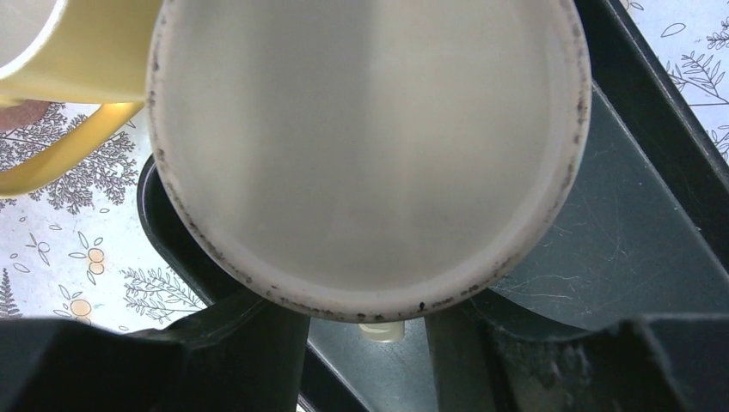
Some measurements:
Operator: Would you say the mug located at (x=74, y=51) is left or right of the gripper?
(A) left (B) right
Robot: (A)
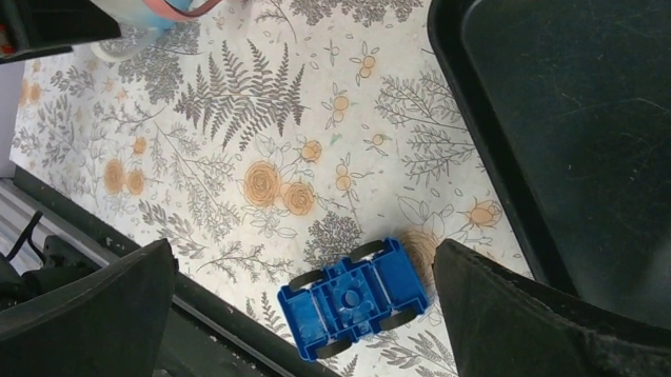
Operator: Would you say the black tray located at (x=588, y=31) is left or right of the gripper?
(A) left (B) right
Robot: (B)
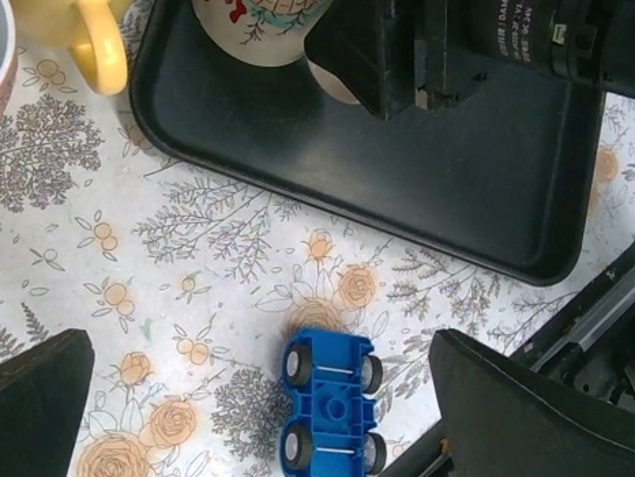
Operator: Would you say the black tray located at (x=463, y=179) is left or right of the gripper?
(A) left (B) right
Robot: (B)
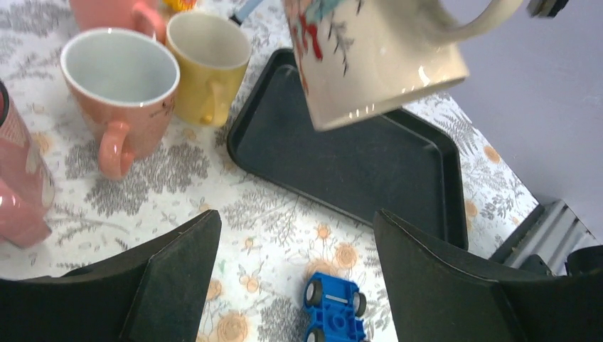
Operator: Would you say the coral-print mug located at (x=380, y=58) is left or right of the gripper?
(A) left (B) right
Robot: (B)
